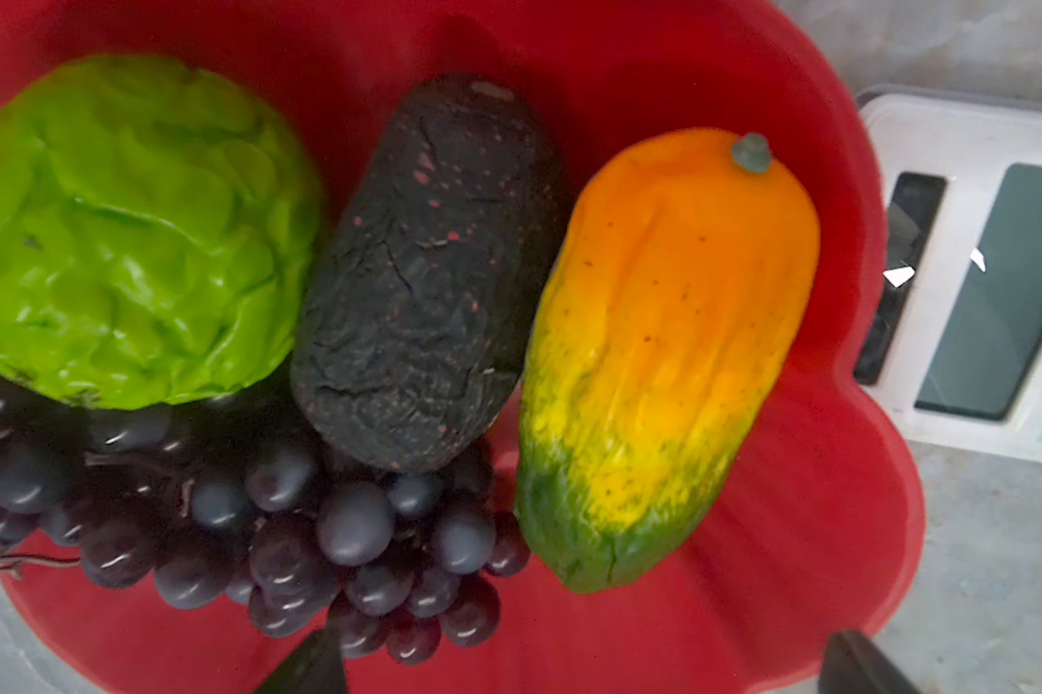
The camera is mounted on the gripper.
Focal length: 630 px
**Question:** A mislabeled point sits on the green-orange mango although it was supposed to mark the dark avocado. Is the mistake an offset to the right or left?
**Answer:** right

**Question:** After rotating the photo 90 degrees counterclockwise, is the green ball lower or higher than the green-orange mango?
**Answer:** lower

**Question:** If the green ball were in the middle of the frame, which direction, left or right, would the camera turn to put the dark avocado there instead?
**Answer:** right

